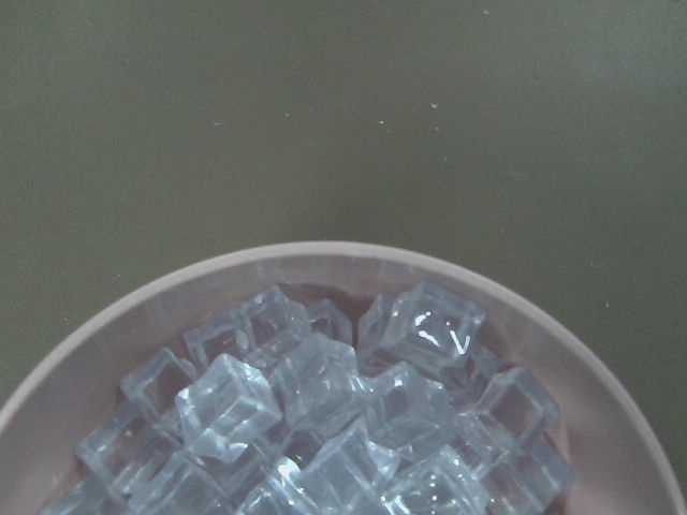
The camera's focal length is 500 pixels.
what is distance of pixel (90, 155) to the camera
(1) 47 centimetres
(2) 22 centimetres
(3) 98 centimetres
Answer:
(2)
Say whether pixel (220, 189) is located less than 10 centimetres from the camera that shot this.
(1) No
(2) Yes
Answer:
(1)
What's the range from the camera to pixel (498, 82)?
(1) 13 centimetres
(2) 23 centimetres
Answer:
(2)
If you measured from the camera, would pixel (353, 325) or pixel (150, 203) be closer?
(1) pixel (353, 325)
(2) pixel (150, 203)
Answer:
(1)
which is nearer, pixel (66, 471) or pixel (54, 96)
(1) pixel (66, 471)
(2) pixel (54, 96)
Answer:
(1)
